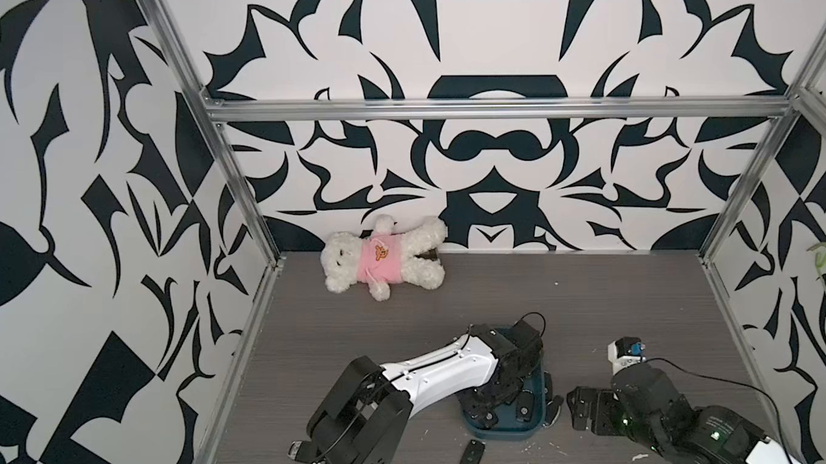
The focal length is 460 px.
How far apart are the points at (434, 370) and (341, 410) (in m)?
0.12
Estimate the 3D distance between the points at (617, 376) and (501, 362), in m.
0.16
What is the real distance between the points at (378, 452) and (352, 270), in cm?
67.1
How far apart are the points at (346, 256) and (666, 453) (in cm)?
80.1
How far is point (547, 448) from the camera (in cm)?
90.1
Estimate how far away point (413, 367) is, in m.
0.56
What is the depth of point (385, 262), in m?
1.10
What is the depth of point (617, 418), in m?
0.66
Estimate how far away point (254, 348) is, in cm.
104.3
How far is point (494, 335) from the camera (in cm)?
69.3
